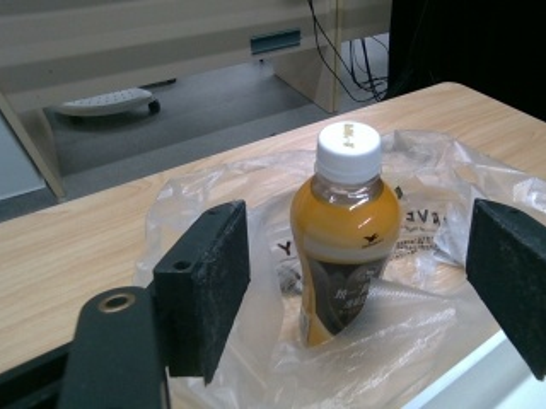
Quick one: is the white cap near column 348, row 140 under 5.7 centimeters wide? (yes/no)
yes

